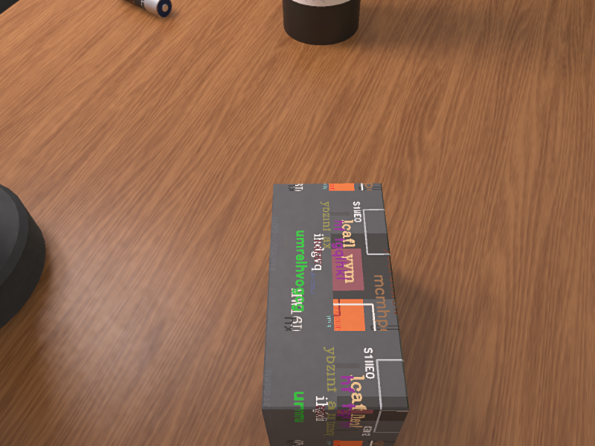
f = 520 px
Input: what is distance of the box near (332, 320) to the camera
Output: Roughly 0.236 meters.
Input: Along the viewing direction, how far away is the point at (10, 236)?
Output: About 0.319 meters from the camera.
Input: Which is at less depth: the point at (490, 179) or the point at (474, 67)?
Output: It looks like the point at (490, 179) is nearer.
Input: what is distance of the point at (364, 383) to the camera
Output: About 0.217 meters from the camera.
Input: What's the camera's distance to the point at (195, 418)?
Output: The camera is 0.282 meters from the point at (195, 418).
